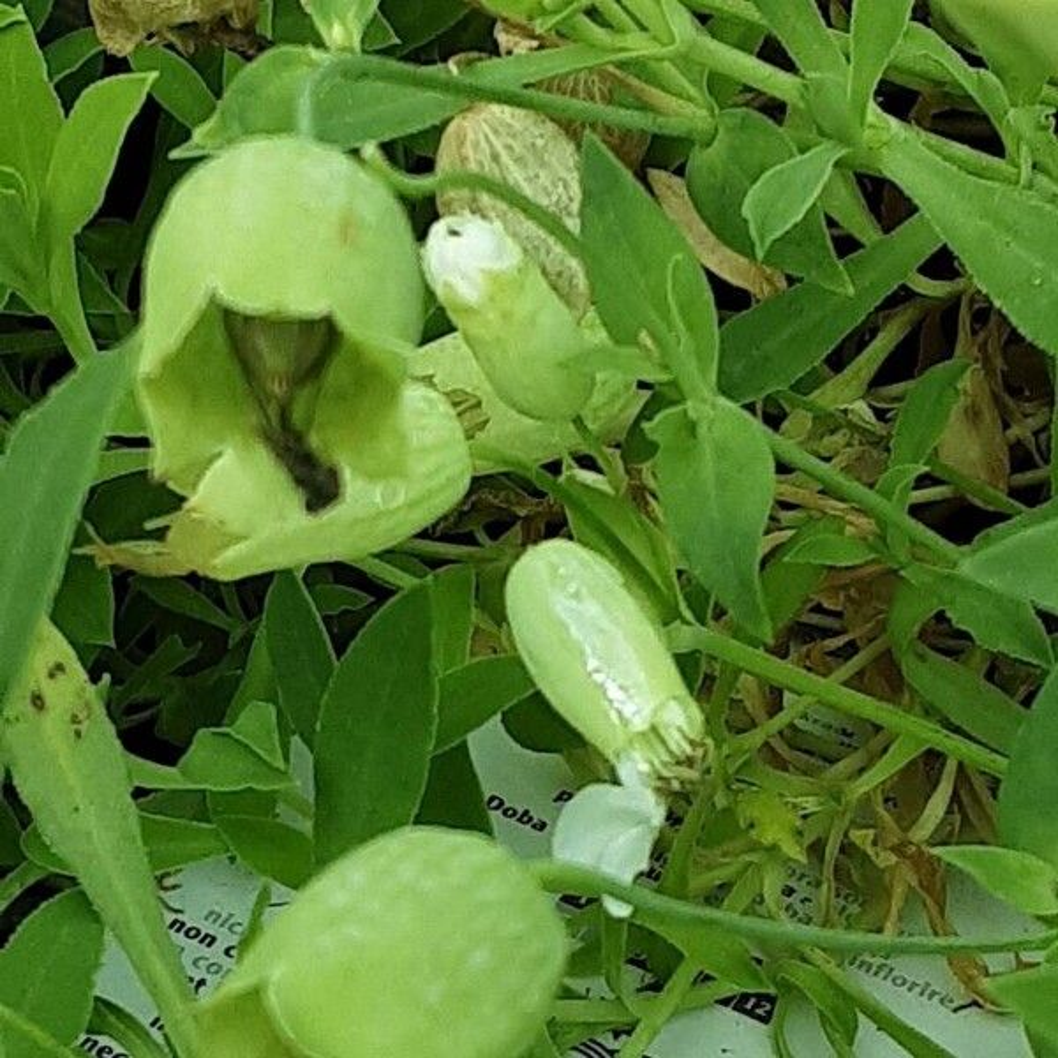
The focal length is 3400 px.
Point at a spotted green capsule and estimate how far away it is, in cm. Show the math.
Location: (399, 958)
Edge pixels: (201, 1014), (558, 916)
Span in the image = sqrt((558 - 201)**2 + (1014 - 916)**2) = 370 px
Actual span ~ 1.7 cm
Depth = focal length * actual span / span in the image = 3400 * 1.7 / 370 = 15.6 cm
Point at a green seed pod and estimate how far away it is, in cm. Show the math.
Location: (290, 367)
Edge pixels: (272, 138), (304, 561)
Span in the image = sqrt((304 - 272)**2 + (561 - 138)**2) = 424 px
Actual span ~ 2.0 cm
Depth = focal length * actual span / span in the image = 3400 * 2.0 / 424 = 16.0 cm
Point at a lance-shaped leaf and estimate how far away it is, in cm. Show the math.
Location: (718, 501)
Edge pixels: (697, 404), (746, 630)
Span in the image = sqrt((746 - 697)**2 + (630 - 404)**2) = 231 px
Actual span ~ 1.2 cm
Depth = focal length * actual span / span in the image = 3400 * 1.2 / 231 = 17.7 cm
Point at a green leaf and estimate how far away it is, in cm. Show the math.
Location: (355, 97)
Edge pixels: (178, 150), (609, 59)
Span in the image = sqrt((609 - 178)**2 + (150 - 59)**2) = 441 px
Actual span ~ 2.3 cm
Depth = focal length * actual span / span in the image = 3400 * 2.3 / 441 = 17.7 cm
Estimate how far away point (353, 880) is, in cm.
15.7
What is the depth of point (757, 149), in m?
0.194
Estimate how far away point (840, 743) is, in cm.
22.6
